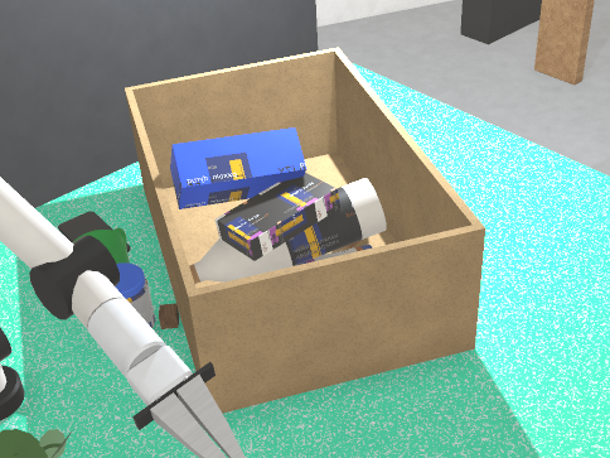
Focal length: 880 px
Operator: In terms of distance from the camera, does the box at (277, 215) exceed point (376, 150)? True or false?
Robot: false
Operator: How far is the cube at (169, 316) to point (376, 150), in cm? Tell me briefly.
Robot: The estimated distance from point (376, 150) to the cube at (169, 316) is 45 centimeters.
Operator: please estimate depth for the cube at (169, 316)
Measure in cm. Tell me briefly.
Robot: The estimated depth of the cube at (169, 316) from the camera is 136 centimeters.
